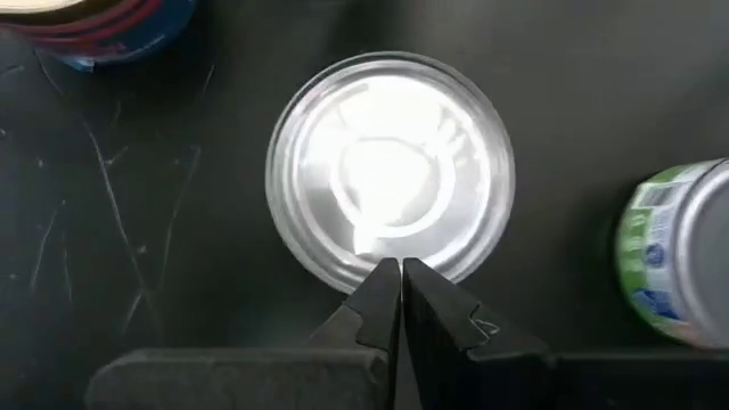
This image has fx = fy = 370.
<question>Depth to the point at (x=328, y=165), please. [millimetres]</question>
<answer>139 mm</answer>
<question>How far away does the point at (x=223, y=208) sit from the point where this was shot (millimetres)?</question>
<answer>144 mm</answer>
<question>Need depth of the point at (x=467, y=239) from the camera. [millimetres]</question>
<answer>139 mm</answer>
